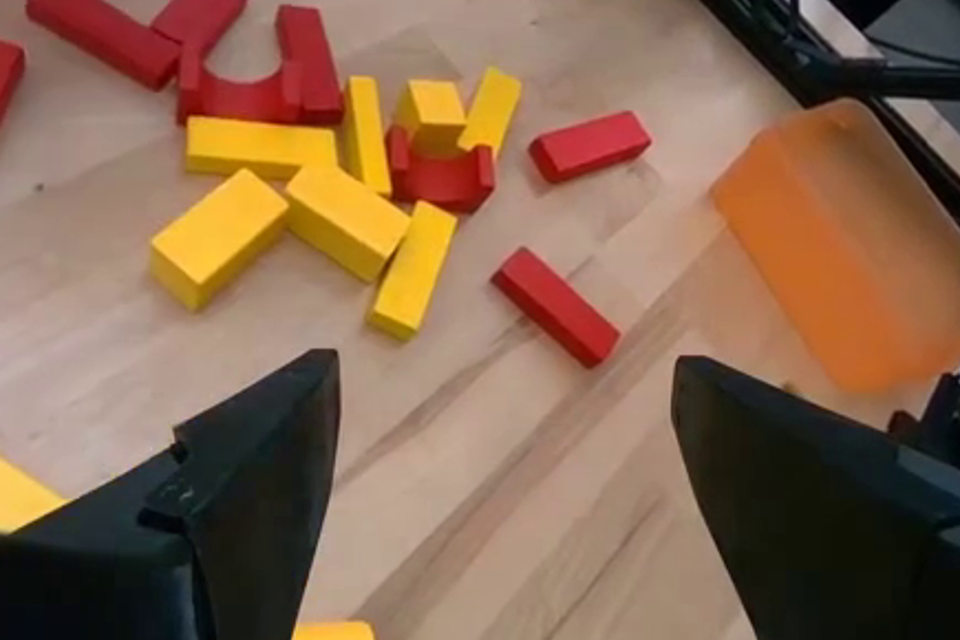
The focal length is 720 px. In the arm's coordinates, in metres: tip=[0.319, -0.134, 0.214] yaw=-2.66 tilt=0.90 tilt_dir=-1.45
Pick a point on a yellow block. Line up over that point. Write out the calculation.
Yellow block: pixel (224, 230)
Spot straight below the gripper: (240, 545)
Offset right in the picture ≈ -0.028 m
Offset up in the picture ≈ 0.131 m
Picture right, in the arm's axes = (cos(yaw), sin(yaw)) = (cos(-2.66), sin(-2.66)) = (-0.886, -0.463)
Picture up, in the arm's axes = (-sin(yaw), cos(yaw)) = (0.463, -0.886)
Move = offset right * picture right + offset up * picture up = -0.028 * (-0.886, -0.463) + 0.131 * (0.463, -0.886) = (0.085, -0.103) m
New position = tip + move = (0.319, -0.134) + (0.085, -0.103) = (0.404, -0.237) m
Distance to move = sqrt(0.085^2 + (-0.103)^2) = 0.134 m
Lined up to begin with (within 0.02 m)? 0.134 >= 0.02, so no
